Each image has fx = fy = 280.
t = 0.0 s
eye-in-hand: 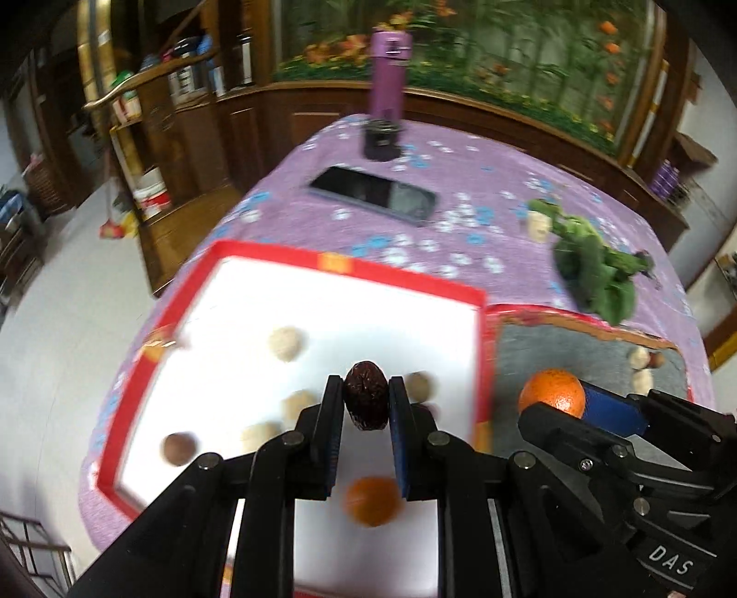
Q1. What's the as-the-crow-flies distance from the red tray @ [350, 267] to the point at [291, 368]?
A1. 10.0 cm

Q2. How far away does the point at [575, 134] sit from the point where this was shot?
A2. 85.3 cm

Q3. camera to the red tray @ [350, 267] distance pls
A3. 24.7 cm

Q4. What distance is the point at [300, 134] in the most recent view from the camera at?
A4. 114.7 cm

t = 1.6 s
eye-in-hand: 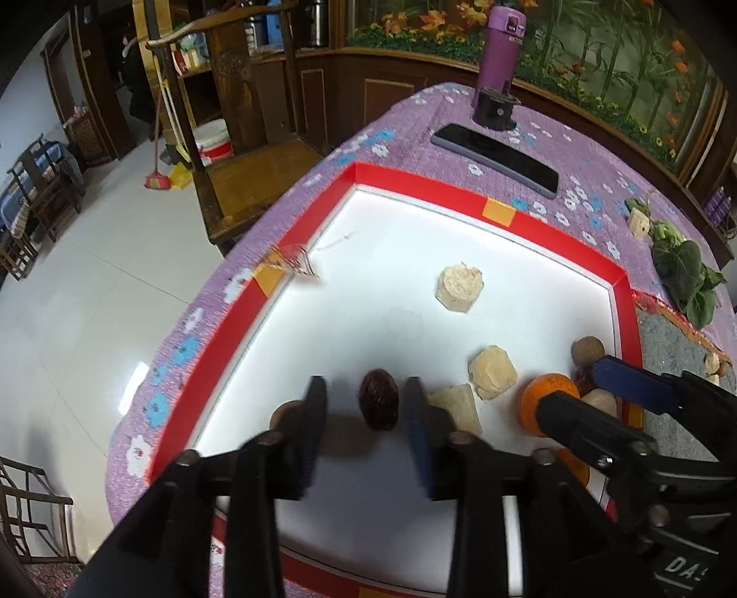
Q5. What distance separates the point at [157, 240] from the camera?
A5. 122.5 cm

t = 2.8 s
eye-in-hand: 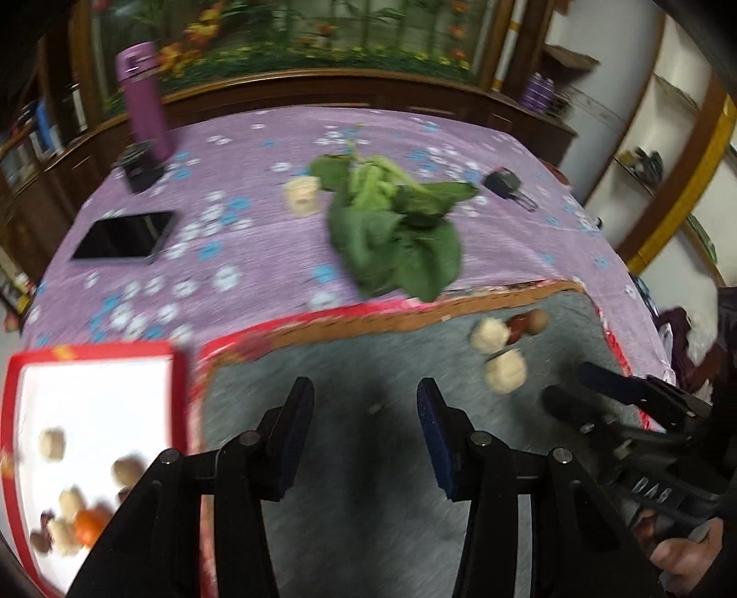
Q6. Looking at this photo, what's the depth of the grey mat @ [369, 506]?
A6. 13.9 cm

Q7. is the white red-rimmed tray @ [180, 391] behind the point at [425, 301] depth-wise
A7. No

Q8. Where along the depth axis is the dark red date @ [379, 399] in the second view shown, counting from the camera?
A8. 10.8 cm

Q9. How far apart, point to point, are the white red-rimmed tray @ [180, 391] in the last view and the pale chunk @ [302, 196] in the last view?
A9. 20.2 cm

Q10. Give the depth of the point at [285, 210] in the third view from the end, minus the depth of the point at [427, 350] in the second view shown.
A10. 16.7 cm

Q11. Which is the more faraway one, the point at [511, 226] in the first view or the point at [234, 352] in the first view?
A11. The point at [511, 226] in the first view

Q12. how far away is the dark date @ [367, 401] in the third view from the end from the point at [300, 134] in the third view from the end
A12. 139.9 cm

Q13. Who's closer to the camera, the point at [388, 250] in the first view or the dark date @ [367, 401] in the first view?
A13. The dark date @ [367, 401] in the first view

